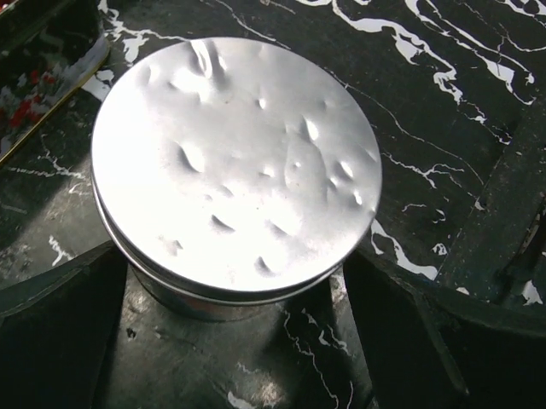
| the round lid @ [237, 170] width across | 7.8 cm |
